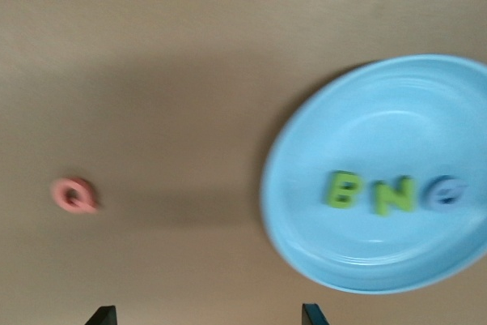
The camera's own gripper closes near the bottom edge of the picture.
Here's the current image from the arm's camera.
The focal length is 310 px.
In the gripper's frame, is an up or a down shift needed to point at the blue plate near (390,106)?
up
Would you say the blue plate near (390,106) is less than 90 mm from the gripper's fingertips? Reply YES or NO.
NO
